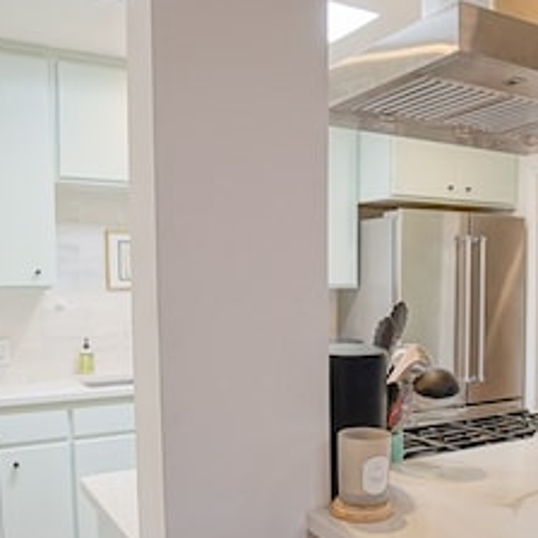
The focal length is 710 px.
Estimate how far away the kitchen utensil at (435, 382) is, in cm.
159.0
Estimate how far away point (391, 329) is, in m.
1.53
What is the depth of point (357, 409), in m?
1.29
